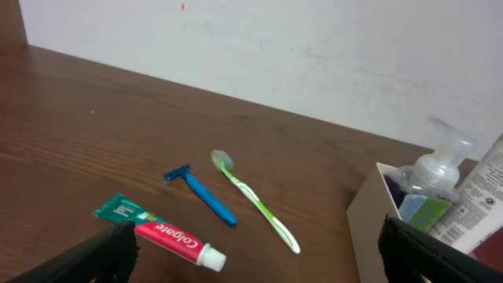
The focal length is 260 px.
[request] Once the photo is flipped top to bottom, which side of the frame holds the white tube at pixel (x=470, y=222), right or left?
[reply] right
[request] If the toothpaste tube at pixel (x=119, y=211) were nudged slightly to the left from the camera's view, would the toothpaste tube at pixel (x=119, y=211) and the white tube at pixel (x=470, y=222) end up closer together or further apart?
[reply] further apart
